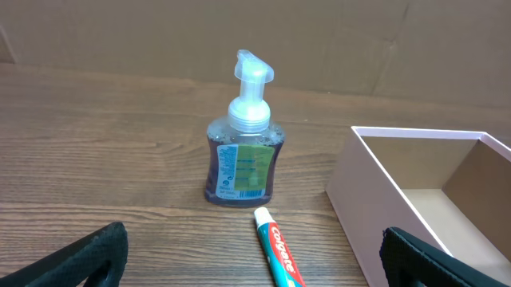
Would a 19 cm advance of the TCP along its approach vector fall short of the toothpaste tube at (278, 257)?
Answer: nope
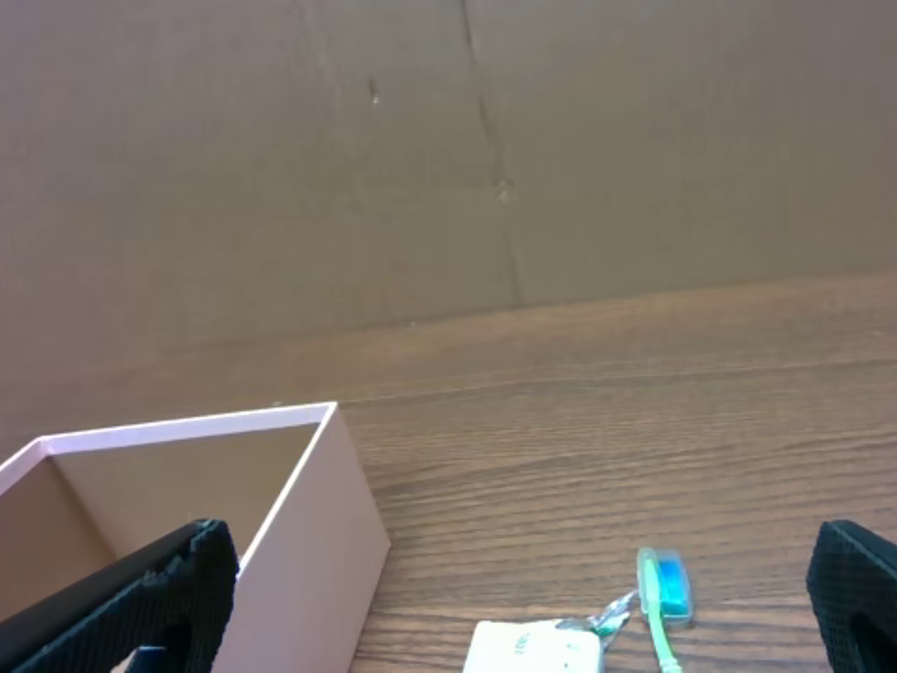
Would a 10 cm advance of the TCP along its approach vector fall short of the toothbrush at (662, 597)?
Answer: yep
